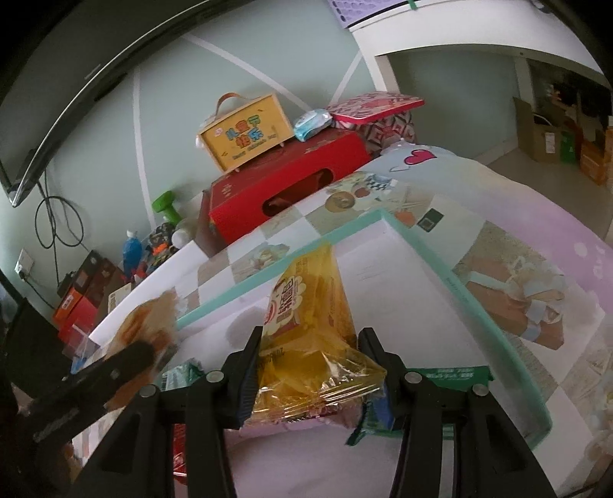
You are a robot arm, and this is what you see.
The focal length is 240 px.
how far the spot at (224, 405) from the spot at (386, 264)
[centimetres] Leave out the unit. 17.7
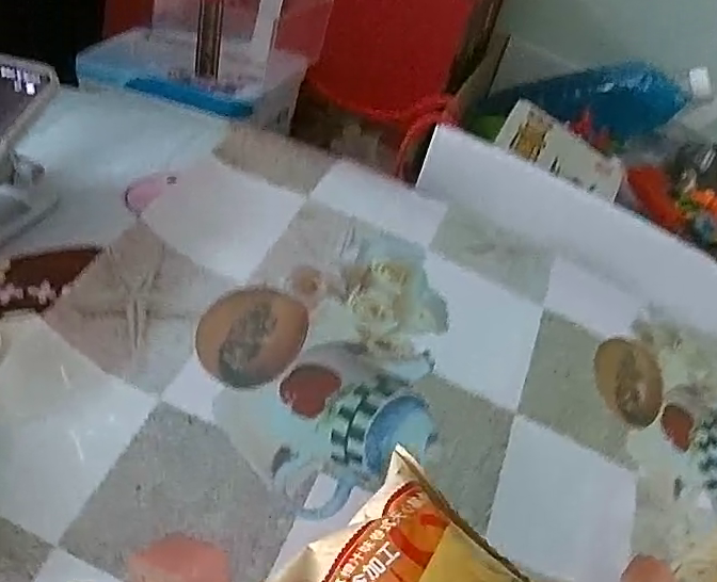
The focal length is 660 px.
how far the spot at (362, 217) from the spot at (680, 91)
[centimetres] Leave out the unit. 38.0
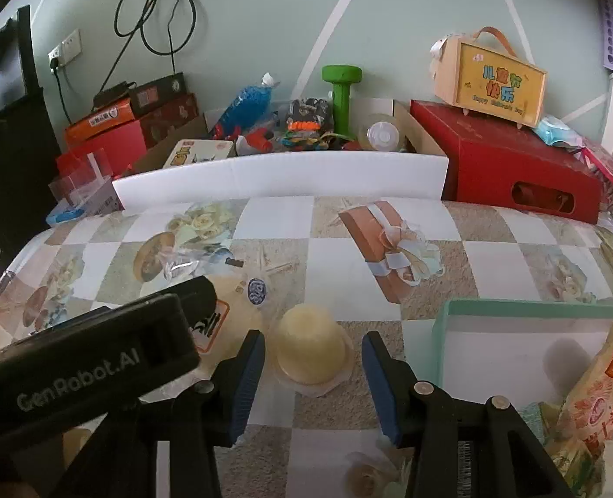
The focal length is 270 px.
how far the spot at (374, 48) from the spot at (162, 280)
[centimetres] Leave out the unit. 51.6
